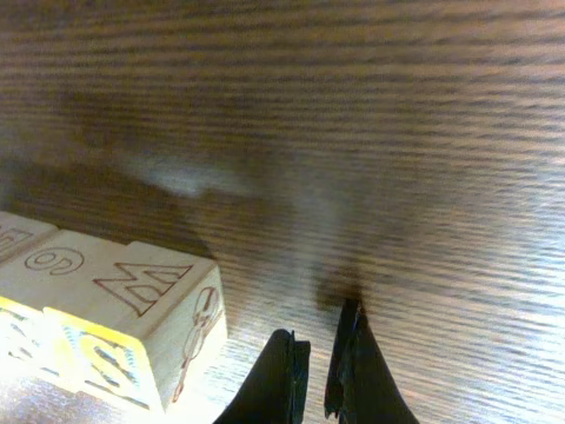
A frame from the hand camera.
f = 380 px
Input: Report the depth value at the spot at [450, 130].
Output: 67 mm
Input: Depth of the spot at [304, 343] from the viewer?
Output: 99 mm
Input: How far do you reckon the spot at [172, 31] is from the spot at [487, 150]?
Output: 66 mm
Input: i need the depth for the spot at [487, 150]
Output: 66 mm
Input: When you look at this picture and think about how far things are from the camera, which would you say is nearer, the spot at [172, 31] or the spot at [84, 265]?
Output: the spot at [172, 31]
